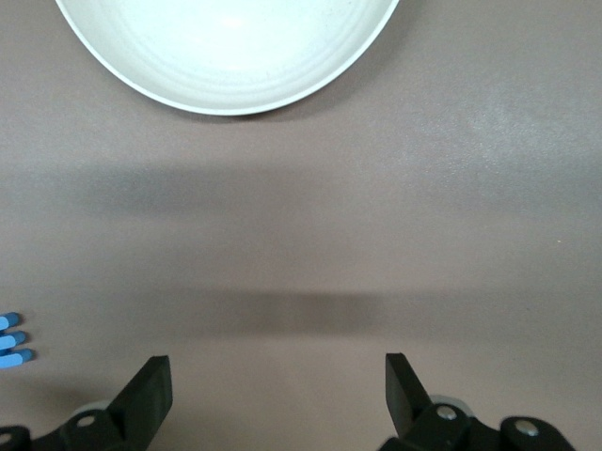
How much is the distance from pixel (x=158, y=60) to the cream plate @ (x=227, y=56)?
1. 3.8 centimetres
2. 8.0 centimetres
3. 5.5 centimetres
1. 3.8 centimetres
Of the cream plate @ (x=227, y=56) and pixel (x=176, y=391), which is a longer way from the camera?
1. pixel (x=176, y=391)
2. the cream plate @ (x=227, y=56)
1. pixel (x=176, y=391)
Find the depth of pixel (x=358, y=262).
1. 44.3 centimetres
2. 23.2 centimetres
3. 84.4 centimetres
2. 23.2 centimetres
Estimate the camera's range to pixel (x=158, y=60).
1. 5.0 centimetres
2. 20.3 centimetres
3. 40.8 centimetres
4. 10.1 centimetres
2. 20.3 centimetres
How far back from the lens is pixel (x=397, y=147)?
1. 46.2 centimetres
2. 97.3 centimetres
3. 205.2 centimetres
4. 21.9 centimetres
4. 21.9 centimetres
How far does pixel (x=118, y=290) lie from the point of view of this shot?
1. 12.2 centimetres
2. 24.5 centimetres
2. 24.5 centimetres
